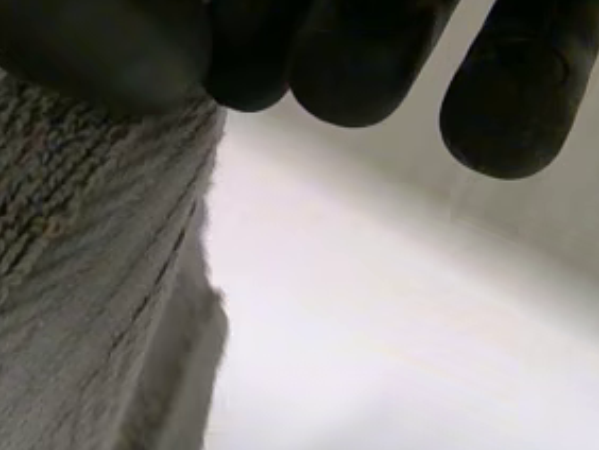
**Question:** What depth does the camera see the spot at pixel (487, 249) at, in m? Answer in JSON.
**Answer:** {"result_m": 0.597}

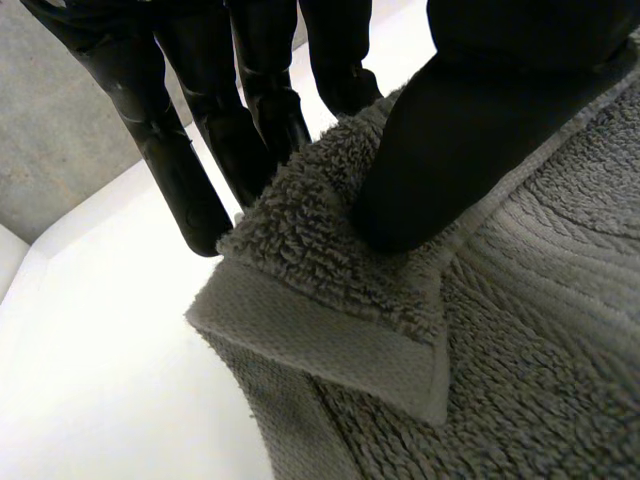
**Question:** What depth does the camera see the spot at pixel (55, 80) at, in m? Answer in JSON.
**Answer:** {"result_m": 0.486}

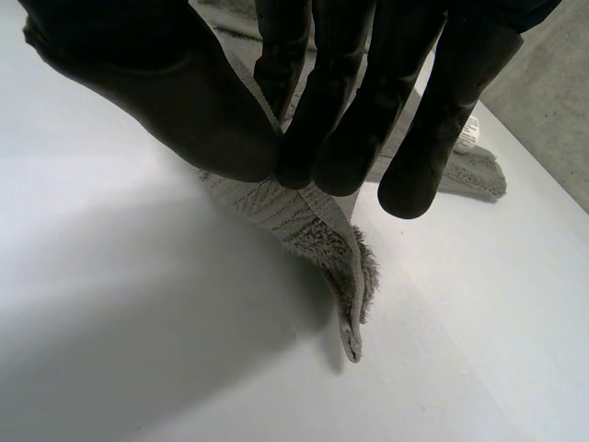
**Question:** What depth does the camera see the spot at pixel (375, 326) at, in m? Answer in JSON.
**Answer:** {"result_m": 0.183}

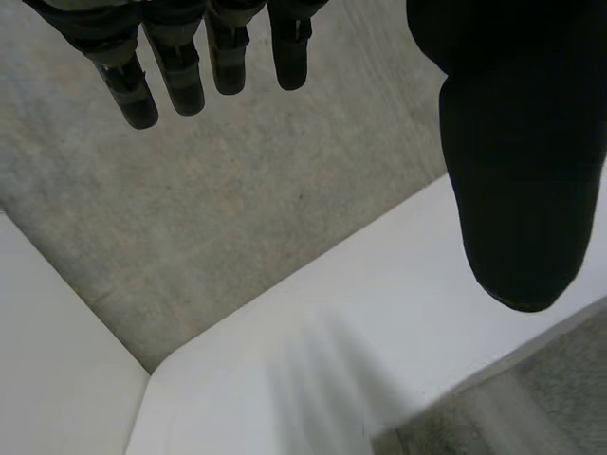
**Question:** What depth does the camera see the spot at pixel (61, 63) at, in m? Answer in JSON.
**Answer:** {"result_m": 0.484}

